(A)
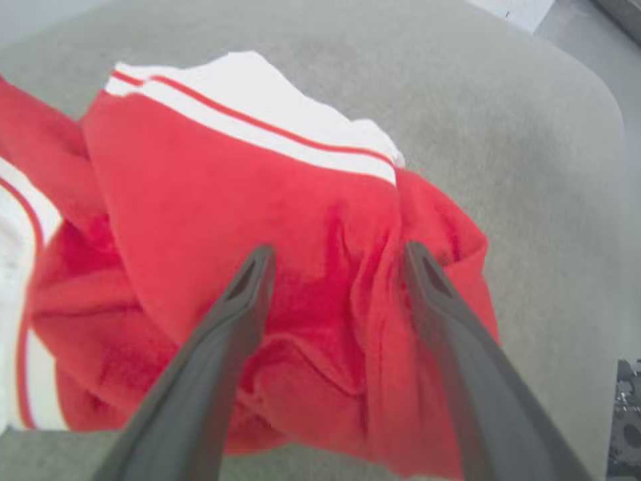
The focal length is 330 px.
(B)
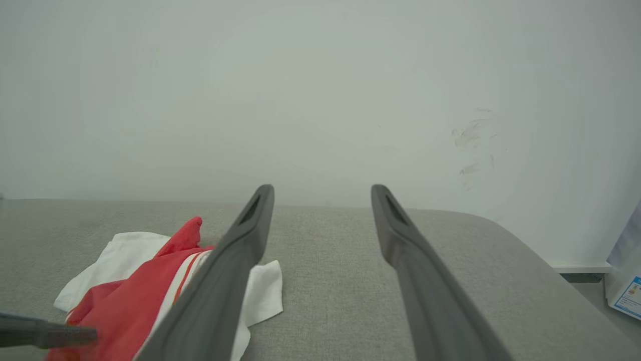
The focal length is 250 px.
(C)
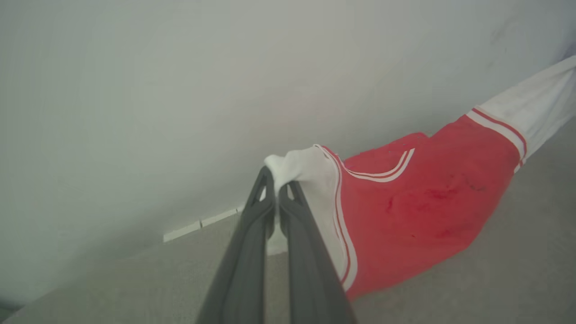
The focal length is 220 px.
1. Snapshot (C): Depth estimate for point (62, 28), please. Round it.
0.24 metres
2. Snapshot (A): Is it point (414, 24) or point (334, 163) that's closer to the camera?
Point (334, 163)
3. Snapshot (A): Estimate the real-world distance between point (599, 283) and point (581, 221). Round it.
0.05 metres
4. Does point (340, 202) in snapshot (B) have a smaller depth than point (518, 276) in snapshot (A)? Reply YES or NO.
NO
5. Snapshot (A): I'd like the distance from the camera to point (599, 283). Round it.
0.19 metres
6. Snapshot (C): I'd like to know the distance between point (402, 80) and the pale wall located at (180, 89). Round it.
0.44 metres
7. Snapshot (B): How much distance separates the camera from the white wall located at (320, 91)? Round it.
0.55 metres
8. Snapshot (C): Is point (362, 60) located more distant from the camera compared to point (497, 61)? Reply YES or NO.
NO
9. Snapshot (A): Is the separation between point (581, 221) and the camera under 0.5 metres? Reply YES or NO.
YES
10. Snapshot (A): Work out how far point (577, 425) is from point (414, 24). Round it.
0.35 metres
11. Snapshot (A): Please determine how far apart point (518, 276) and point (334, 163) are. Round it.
0.14 metres
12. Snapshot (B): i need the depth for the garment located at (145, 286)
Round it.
0.20 metres
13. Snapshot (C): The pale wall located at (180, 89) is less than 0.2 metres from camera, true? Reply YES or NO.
NO
